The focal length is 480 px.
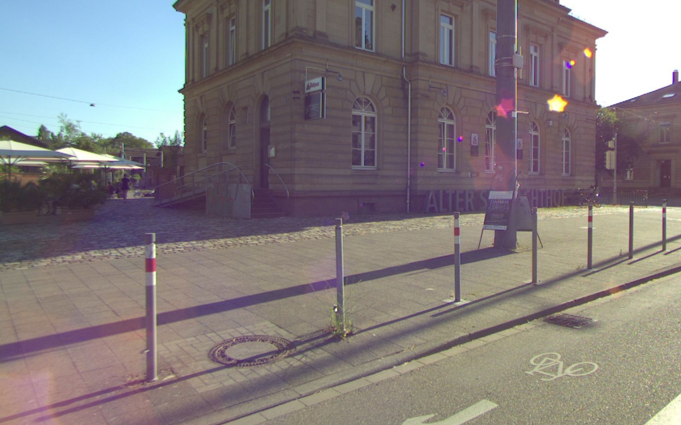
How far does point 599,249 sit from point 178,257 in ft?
27.8

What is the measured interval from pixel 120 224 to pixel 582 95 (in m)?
25.1

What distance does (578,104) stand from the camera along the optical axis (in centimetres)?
2662

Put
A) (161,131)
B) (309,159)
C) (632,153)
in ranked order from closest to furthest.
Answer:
(309,159)
(161,131)
(632,153)

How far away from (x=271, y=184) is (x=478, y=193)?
29.6 feet

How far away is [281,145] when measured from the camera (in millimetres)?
17069

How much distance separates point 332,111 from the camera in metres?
17.0

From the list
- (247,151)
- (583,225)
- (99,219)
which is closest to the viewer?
(583,225)

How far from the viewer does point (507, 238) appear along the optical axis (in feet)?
33.1

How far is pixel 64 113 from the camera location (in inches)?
2602

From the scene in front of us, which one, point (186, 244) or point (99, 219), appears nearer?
point (186, 244)

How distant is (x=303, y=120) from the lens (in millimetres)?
16414

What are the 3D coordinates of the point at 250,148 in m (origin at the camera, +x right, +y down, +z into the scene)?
(-3.50, -2.45, 19.15)

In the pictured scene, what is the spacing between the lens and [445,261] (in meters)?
8.56

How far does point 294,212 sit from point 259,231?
405 cm

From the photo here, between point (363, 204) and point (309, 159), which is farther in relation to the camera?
point (363, 204)

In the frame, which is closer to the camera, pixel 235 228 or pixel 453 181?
pixel 235 228

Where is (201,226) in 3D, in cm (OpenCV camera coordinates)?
(-379, 37, 1353)

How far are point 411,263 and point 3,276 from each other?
6290mm

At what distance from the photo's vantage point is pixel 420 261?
8.59 meters

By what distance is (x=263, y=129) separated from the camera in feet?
63.2

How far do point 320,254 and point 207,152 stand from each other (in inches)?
612

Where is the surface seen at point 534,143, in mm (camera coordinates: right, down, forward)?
(9996, -3451, 23905)
